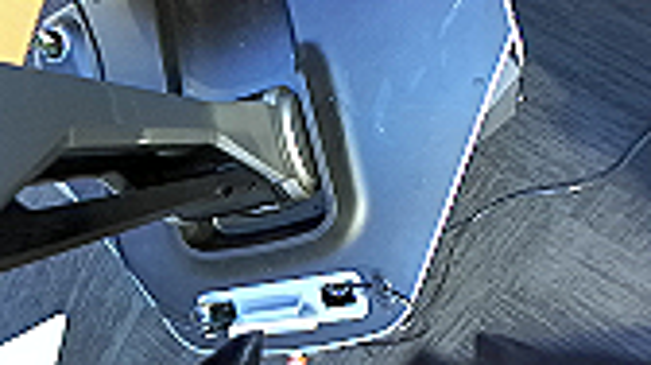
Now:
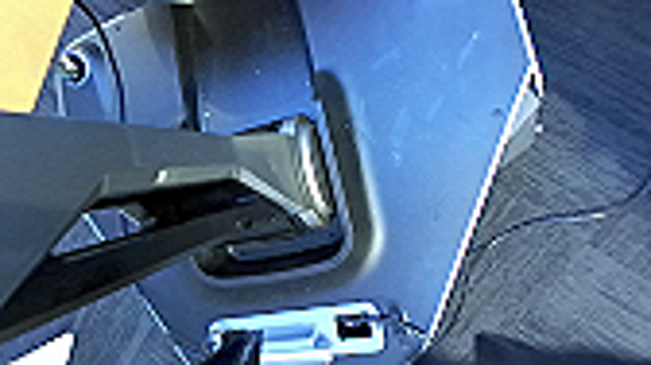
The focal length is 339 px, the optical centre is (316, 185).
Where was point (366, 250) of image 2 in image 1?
[350, 219]
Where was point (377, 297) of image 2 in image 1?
[361, 266]
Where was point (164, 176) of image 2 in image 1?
[139, 138]
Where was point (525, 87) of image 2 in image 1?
[505, 55]
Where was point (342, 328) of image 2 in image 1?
[327, 296]
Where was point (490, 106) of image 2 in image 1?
[470, 76]
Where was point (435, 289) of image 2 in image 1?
[417, 257]
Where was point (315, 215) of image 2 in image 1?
[298, 186]
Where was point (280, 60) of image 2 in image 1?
[263, 32]
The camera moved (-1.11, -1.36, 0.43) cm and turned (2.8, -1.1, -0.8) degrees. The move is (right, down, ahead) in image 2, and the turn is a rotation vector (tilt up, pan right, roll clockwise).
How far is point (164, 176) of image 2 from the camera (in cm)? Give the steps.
In image 1: (139, 138)
Lens distortion: small
Corrected for the turn = (139, 138) rotated by (-2.8, 1.1, 0.8) degrees = (149, 153)
Shift in y = 153 - 176 = -23 px
Pixels from centre = 153 - 185 = -32 px
Depth = (focal length * move down - pixels from centre * move ahead) / shift = (339 * (-1.36) - (-32) * 0.43) / (-23) = (-461.04 - (-13.76)) / (-23) = -447.28 / (-23) = 19.4 cm
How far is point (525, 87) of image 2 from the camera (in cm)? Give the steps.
In image 1: (505, 55)
Lens distortion: small
Corrected for the turn = (505, 55) rotated by (-2.8, 1.1, 0.8) degrees = (512, 75)
Shift in x = 512 - 525 = -13 px
Pixels from centre = 512 - 316 = 196 px
Depth = (focal length * move right - pixels from centre * move ahead) / shift = (339 * (-1.11) - 196 * 0.43) / (-13) = (-376.29 - 84.28) / (-13) = -460.57 / (-13) = 35.4 cm
